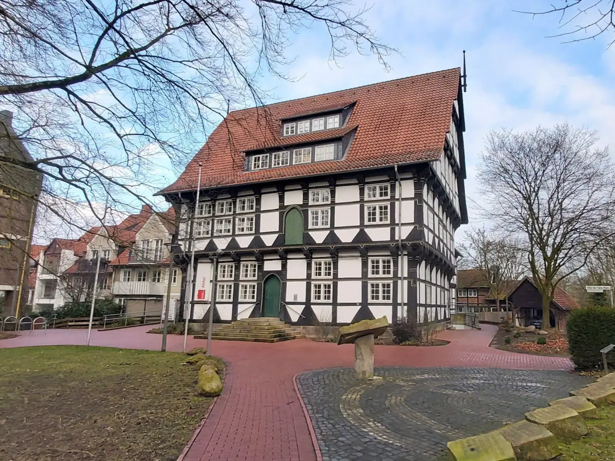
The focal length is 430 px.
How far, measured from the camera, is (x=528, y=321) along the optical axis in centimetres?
4022

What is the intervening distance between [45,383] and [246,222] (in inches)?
615

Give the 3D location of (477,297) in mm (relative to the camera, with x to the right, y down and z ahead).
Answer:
(22909, 8969, 56496)

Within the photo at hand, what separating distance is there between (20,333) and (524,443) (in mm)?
27217

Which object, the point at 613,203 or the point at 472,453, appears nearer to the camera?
the point at 472,453

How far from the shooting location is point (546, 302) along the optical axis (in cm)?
2286

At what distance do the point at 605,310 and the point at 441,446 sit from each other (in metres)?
7.87

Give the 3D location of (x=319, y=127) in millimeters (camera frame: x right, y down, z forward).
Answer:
(701, -5902, 24840)

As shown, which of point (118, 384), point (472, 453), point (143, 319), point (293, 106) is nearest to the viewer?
point (472, 453)

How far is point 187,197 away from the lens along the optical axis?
85.2ft

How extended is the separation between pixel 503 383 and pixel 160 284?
31.8 metres

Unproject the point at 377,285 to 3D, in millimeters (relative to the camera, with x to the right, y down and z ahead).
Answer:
(3378, 2591, 20461)

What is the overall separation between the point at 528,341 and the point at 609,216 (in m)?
7.47

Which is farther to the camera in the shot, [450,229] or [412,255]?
[450,229]

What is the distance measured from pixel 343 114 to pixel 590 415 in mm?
20829

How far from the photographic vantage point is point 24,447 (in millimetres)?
5514

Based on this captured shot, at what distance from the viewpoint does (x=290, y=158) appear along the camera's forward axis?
79.7ft

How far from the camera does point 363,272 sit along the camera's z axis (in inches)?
818

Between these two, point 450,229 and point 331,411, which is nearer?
point 331,411

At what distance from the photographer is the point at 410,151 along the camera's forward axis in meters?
20.3

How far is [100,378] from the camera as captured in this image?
33.5 ft

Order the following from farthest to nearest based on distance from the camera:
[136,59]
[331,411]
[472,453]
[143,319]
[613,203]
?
[143,319]
[613,203]
[331,411]
[136,59]
[472,453]

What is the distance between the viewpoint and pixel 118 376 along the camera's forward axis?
1038cm
